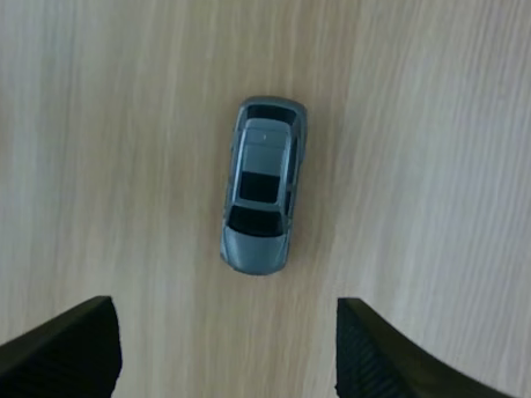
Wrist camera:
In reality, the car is 2.5 cm wide.
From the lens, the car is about 16.2 cm away.
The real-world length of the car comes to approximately 6.7 cm.
